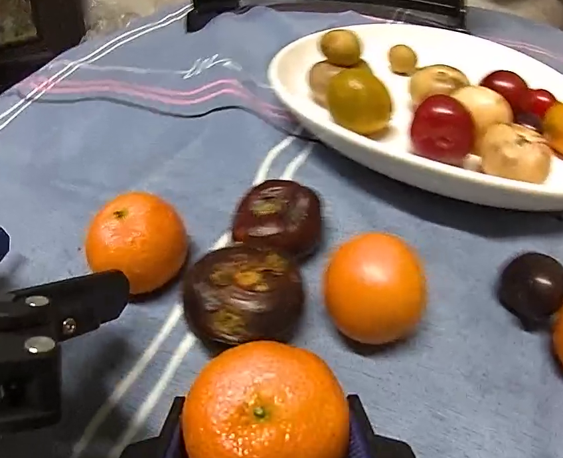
The mandarin seen at (265, 422) lies at roughly 0.084 m from the camera.
The distance between the lens and the surface at (91, 185) is 0.231 m.
The Euclidean distance from the surface at (440, 407) to the mandarin seen at (265, 422) measures 0.071 m.
In camera coordinates, the surface at (440, 407) has a depth of 0.122 m.
The distance separating the surface at (172, 441) and the surface at (236, 19) is roughly 0.519 m.
